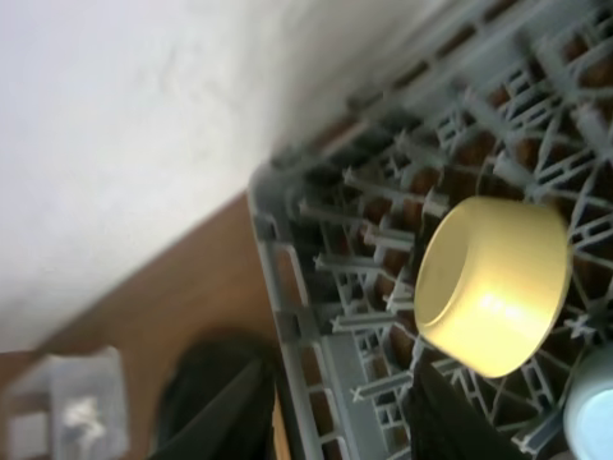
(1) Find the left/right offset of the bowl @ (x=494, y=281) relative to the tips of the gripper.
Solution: right: 3.5 inches
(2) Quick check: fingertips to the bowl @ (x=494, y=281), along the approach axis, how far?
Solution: ~5.1 inches
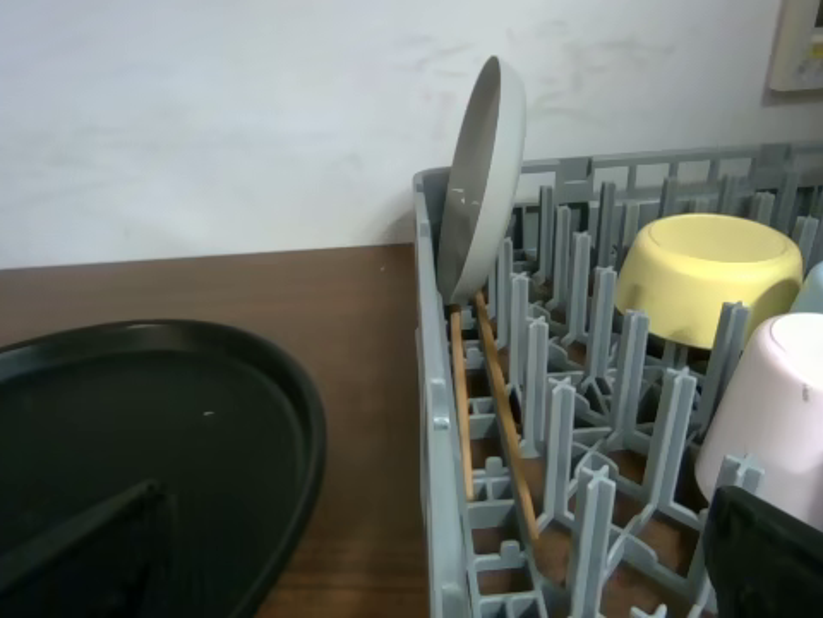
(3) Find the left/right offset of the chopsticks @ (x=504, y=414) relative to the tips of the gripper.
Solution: right: 1.5 inches
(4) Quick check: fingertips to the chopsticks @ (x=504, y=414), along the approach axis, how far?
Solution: ~8.0 inches
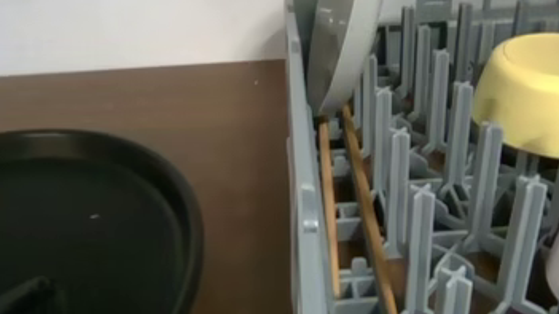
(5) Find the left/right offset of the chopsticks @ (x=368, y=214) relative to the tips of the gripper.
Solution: right: 1.5 inches
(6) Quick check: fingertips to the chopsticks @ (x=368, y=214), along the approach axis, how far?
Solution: ~8.2 inches
